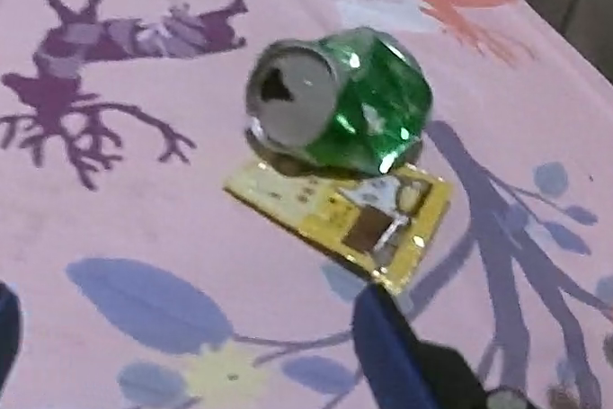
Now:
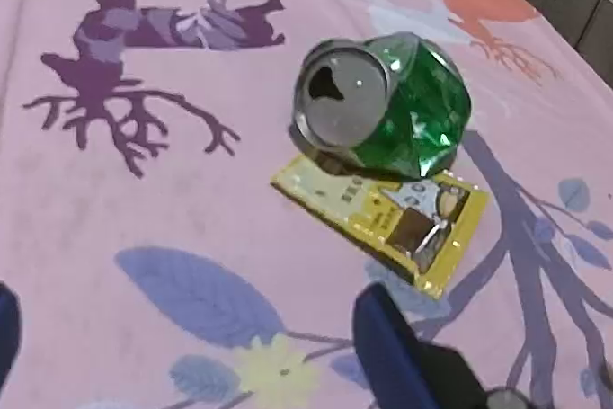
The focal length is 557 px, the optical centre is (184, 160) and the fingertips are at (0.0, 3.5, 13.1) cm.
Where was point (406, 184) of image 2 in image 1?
[365, 181]
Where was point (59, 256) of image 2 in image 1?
[14, 270]
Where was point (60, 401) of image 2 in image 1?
out of view
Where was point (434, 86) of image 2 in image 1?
[392, 80]
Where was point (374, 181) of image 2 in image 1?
[331, 180]
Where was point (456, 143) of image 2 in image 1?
[418, 135]
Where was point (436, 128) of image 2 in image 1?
[396, 122]
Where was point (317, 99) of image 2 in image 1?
[269, 101]
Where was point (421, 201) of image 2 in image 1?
[379, 198]
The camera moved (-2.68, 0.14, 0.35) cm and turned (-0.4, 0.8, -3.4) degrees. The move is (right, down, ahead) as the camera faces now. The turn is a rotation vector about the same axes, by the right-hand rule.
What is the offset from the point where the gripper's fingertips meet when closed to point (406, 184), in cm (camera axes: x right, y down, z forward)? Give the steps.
Same point in image 1: (365, 181)
Lens distortion: too large to triangulate
Depth ≈ 26.9 cm
Right of the camera ≈ 11.4 cm
Down from the camera ≈ 1.2 cm
Offset = (right, down, depth) - fingertips = (11.4, 1.2, 26.9) - (0.0, 3.5, 13.1) = (11.4, -2.3, 13.8) cm
Between the fingers? no
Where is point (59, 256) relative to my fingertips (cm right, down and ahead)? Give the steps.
Same point in image 1: (14, 270)
Lens distortion: too large to triangulate
Depth ≈ 21.9 cm
Right of the camera ≈ -5.0 cm
Down from the camera ≈ 3.9 cm
Offset = (right, down, depth) - fingertips = (-5.0, 3.9, 21.9) - (0.0, 3.5, 13.1) = (-5.0, 0.4, 8.8) cm
Between the fingers? no
